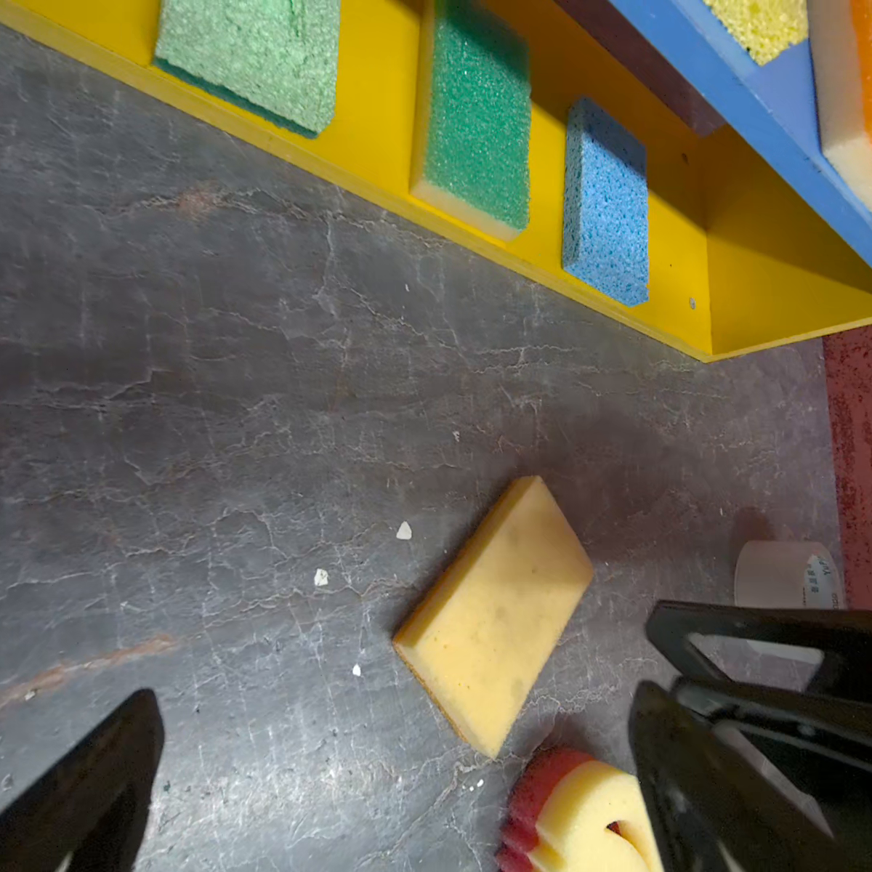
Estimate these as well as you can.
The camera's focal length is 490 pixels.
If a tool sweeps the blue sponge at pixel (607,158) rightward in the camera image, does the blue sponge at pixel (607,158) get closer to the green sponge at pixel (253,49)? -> No
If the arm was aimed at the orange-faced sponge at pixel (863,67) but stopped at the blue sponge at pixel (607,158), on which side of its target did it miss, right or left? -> Left
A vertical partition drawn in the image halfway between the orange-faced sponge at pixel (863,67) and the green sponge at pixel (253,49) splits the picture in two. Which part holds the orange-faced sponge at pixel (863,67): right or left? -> Right
